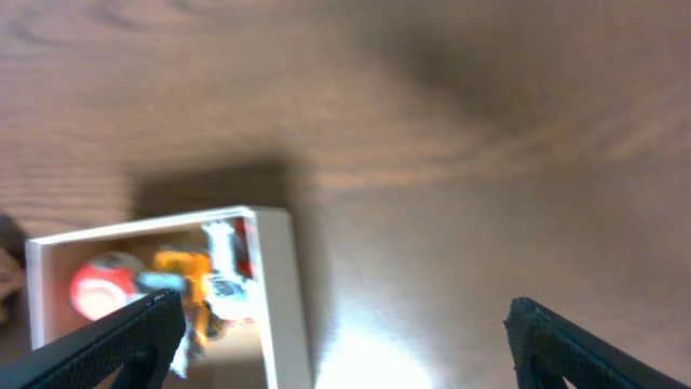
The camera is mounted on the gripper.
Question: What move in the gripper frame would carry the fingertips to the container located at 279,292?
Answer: 5.3 cm to the left, then 12.2 cm down, then 15.5 cm forward

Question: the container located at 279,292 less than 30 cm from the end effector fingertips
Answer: yes

